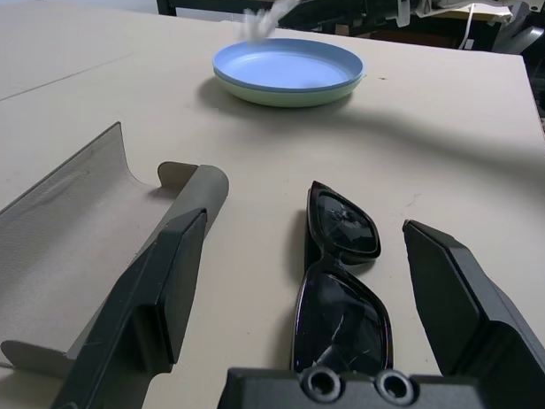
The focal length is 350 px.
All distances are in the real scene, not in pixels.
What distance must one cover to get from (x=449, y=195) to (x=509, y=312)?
0.735 feet

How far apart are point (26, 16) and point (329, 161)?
2.446 feet

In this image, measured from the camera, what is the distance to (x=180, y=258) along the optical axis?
9.6cm

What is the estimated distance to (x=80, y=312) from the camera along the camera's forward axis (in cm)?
19.1

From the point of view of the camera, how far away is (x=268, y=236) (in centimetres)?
24.1

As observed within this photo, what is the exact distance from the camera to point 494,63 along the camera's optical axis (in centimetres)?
55.1

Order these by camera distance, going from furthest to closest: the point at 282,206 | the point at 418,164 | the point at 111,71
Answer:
the point at 111,71, the point at 418,164, the point at 282,206

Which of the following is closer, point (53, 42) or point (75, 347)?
point (75, 347)

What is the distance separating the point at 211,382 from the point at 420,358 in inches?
4.07

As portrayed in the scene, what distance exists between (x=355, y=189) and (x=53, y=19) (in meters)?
0.729

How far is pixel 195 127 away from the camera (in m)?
0.369

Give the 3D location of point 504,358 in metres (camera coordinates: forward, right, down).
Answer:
(0.077, 0.052, 0.035)

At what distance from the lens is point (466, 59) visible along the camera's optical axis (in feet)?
1.844

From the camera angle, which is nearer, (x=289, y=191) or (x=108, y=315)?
(x=108, y=315)

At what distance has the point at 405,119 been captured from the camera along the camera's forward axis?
0.391m

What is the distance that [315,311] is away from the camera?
176 mm

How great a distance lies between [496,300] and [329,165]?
0.788 feet

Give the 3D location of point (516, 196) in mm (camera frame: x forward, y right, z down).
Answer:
(279, 198, -6)

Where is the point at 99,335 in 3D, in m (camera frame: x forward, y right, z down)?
(0.071, -0.036, 0.027)

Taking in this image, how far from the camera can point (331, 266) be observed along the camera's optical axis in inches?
7.65

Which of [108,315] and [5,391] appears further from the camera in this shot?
[5,391]

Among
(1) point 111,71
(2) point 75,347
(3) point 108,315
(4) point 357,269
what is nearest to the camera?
(3) point 108,315

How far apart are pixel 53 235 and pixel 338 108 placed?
0.321 meters
